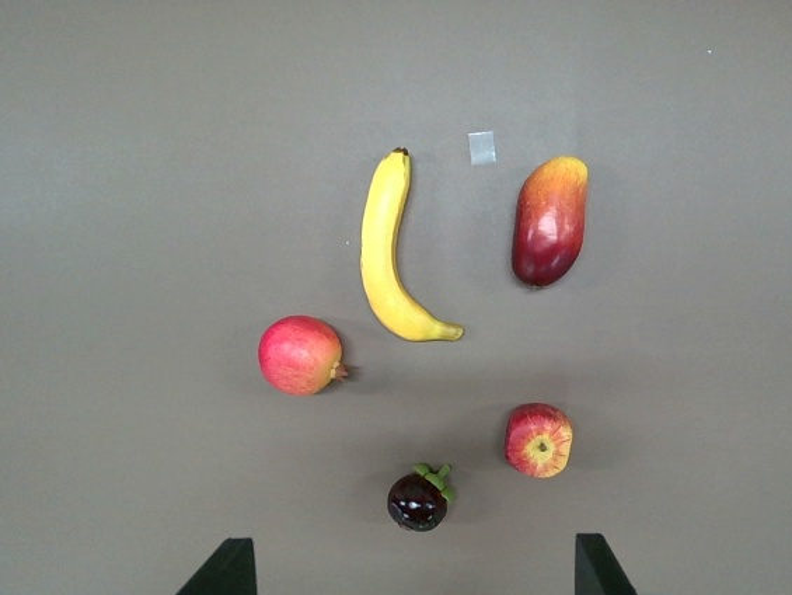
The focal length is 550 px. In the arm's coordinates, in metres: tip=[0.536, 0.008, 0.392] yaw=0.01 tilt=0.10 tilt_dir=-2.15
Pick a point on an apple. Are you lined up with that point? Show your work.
Apple: at (538, 439)
Where the gripper would land: (465, 336)
Error right in the picture ≈ 0.070 m
Error up in the picture ≈ -0.088 m
Picture right, in the arm's axes = (cos(yaw), sin(yaw)) = (cos(0.01), sin(0.01)) = (1.000, 0.010)
Picture up, in the arm's axes = (-sin(yaw), cos(yaw)) = (-0.010, 1.000)
Move = error right × picture right + error up × picture up = 0.070 × (1.000, 0.010) + (-0.088) × (-0.010, 1.000) = (0.071, -0.087) m
New position = tip + move = (0.536, 0.008) + (0.071, -0.087) = (0.607, -0.079) m
Length of the move = √(0.071² + (-0.087)²) = 0.112 m
Lined up (within 0.02 m)? 0.112 ≥ 0.02, so no
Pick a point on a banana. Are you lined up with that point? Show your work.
Banana: at (386, 253)
Where the gripper would land: (465, 336)
Error right in the picture ≈ -0.073 m
Error up in the picture ≈ 0.086 m
Picture right, in the arm's axes = (cos(yaw), sin(yaw)) = (cos(0.01), sin(0.01)) = (1.000, 0.010)
Picture up, in the arm's axes = (-sin(yaw), cos(yaw)) = (-0.010, 1.000)
Move = error right × picture right + error up × picture up = -0.073 × (1.000, 0.010) + 0.086 × (-0.010, 1.000) = (-0.074, 0.085) m
New position = tip + move = (0.536, 0.008) + (-0.074, 0.085) = (0.462, 0.093) m
Length of the move = √((-0.074)² + 0.085²) = 0.113 m
Lined up (within 0.02 m)? 0.113 ≥ 0.02, so no
